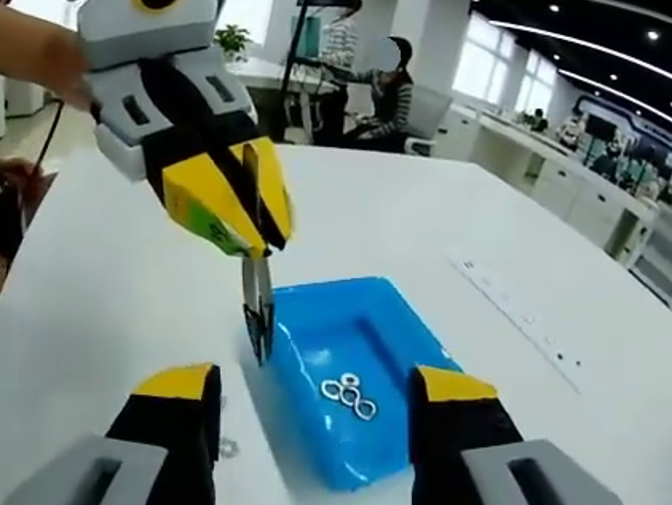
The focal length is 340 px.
Query: Of the container at pixel 356,441 and the point at 578,135, which lies nearer to the camera?
Result: container at pixel 356,441
Query: Depth estimate for the point at 439,365, please. Use inches. Roughly is fine.
Result: 10
Query: What's the camera's distance to the point at 114,5 (inches)? Roughly is fine.
Result: 4
Query: So how far away from us is the point at 86,227 in this picture (inches)? Roughly is fine.
Result: 13
